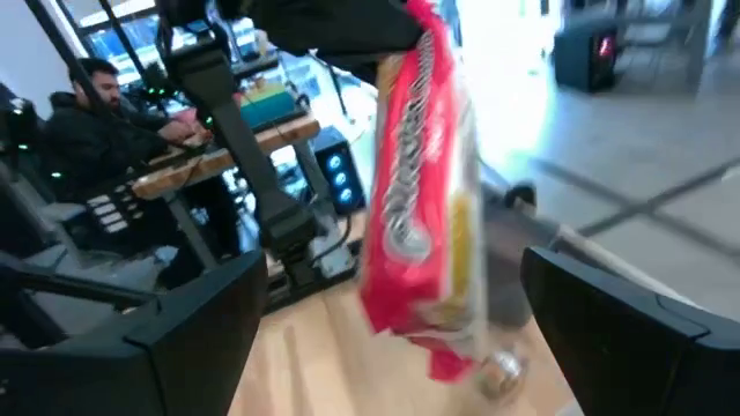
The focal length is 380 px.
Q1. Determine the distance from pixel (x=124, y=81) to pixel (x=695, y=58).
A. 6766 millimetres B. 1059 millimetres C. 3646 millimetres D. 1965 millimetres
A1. C. 3646 millimetres

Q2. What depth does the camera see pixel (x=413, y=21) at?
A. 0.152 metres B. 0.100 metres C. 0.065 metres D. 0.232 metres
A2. A. 0.152 metres

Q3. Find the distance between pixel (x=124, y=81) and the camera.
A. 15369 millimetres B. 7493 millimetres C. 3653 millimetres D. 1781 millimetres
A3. D. 1781 millimetres

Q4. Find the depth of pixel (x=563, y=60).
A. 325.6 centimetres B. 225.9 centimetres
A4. A. 325.6 centimetres

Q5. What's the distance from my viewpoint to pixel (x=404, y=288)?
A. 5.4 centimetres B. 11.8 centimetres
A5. B. 11.8 centimetres

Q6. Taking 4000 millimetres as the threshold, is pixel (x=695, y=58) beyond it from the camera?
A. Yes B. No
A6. B. No

